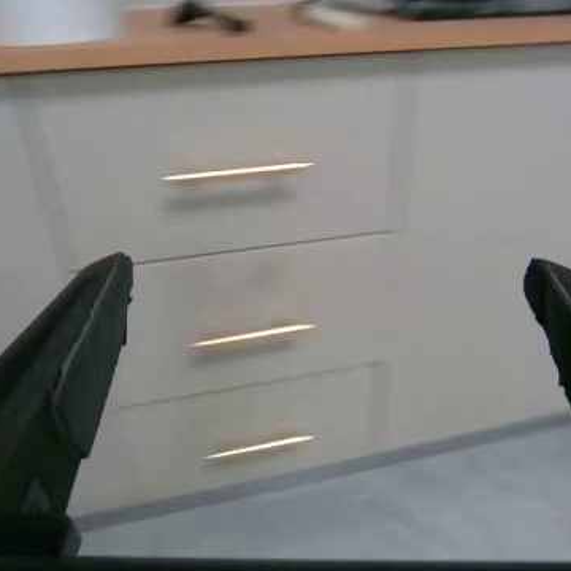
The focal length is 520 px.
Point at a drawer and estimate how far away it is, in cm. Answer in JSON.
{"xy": [140, 126], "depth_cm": 57.3}
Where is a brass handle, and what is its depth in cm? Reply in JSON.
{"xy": [270, 168], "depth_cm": 63.0}
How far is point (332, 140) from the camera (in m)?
0.654
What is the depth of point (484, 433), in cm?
108.5
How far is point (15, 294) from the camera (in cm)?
63.0
